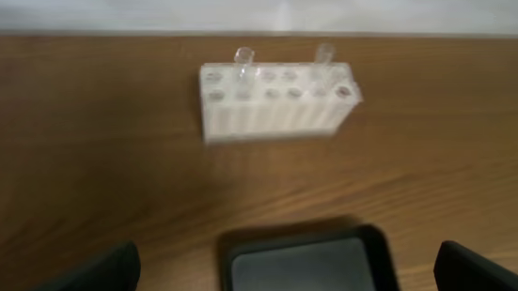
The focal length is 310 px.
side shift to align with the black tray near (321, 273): right: 1.2 inches
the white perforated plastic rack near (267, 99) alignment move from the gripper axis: left: 1.4 inches, then down: 1.2 inches
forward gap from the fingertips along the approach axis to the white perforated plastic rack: 9.9 inches
